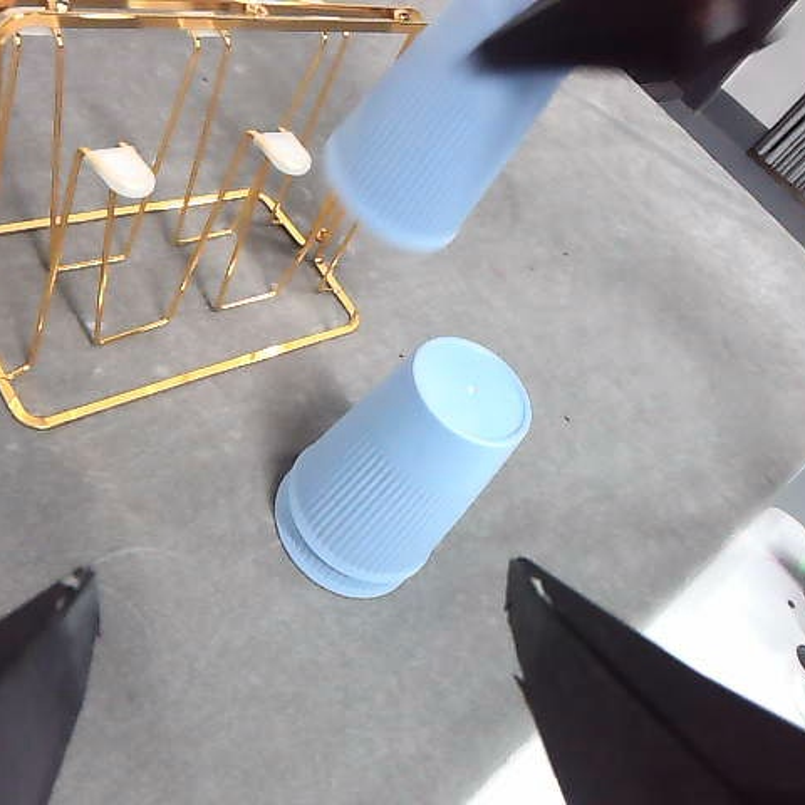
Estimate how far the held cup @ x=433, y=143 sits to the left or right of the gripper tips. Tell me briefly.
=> 4.7 cm right, approximately.
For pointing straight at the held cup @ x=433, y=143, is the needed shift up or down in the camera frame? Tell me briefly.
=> Up, in the camera frame.
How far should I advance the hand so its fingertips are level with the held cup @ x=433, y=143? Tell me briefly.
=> Estimated 19.4 cm.
